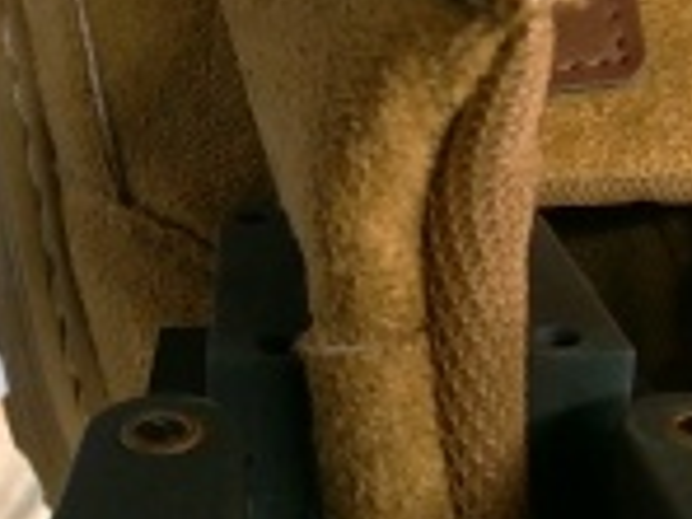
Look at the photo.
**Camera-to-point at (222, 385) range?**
8.3 cm

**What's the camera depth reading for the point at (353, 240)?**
7.5 cm

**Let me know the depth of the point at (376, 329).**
7.7 cm

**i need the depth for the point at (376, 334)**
7.7 cm

